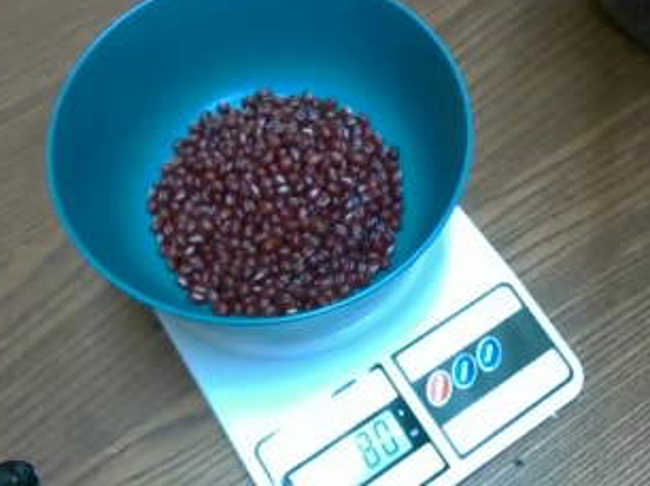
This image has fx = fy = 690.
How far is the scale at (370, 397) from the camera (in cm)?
31.8
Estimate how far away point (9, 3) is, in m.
0.433
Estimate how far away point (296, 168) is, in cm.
32.1
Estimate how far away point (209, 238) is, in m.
0.309
